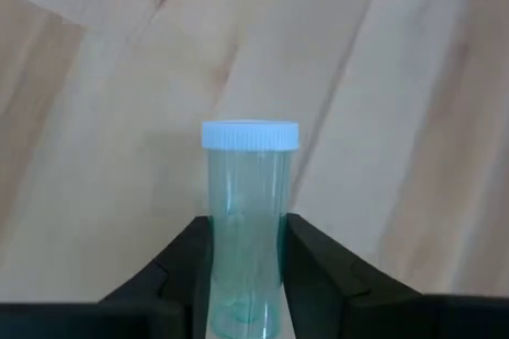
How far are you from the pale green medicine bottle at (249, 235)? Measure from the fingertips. Approx. 1.2 cm.
